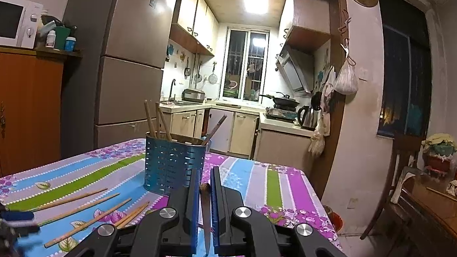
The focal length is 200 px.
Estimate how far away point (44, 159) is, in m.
0.82
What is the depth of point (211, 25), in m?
3.04
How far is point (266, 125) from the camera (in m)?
1.60
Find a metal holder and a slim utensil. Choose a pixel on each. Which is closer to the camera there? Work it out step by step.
Metal holder: at (170, 160), depth ≈ 44.3 cm
Slim utensil: at (50, 243), depth ≈ 20.2 cm
Compare the depths: 20.2 < 44.3
Closer to the camera: slim utensil
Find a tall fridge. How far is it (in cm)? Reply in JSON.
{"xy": [121, 8], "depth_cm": 87.1}
